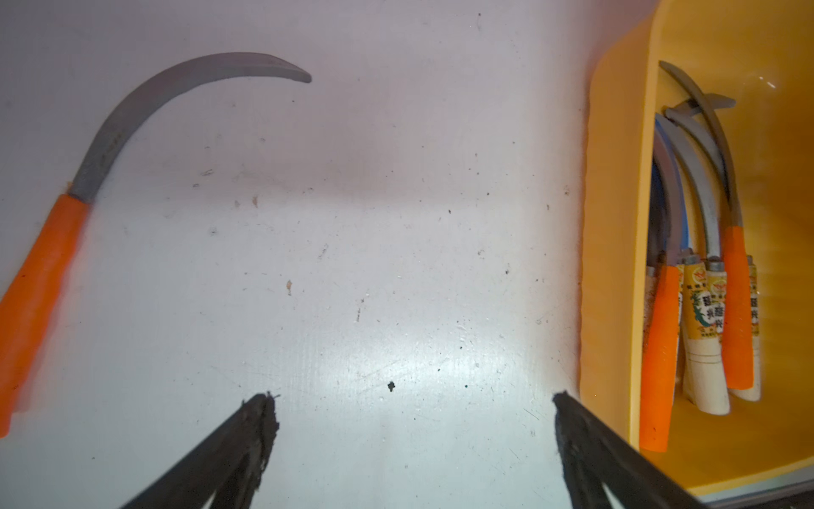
If the image were rotated 90 degrees counterclockwise, would the handle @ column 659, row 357 be above or below the orange-handled sickle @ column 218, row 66?

above

Does nudging the handle toward the left edge of the picture mean closing in on the orange-handled sickle sideways?

yes

